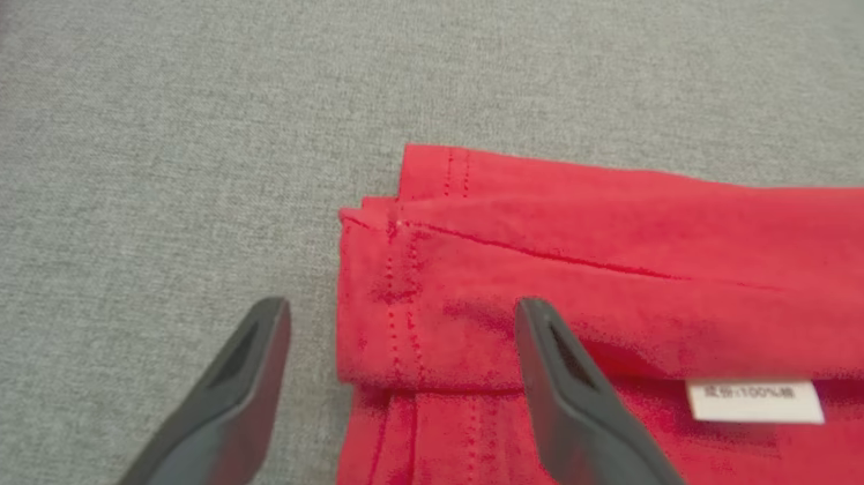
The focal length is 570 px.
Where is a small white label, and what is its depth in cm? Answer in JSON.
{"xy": [753, 402], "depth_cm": 12.0}
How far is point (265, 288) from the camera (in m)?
0.146
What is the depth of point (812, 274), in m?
0.135
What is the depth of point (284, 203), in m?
0.162
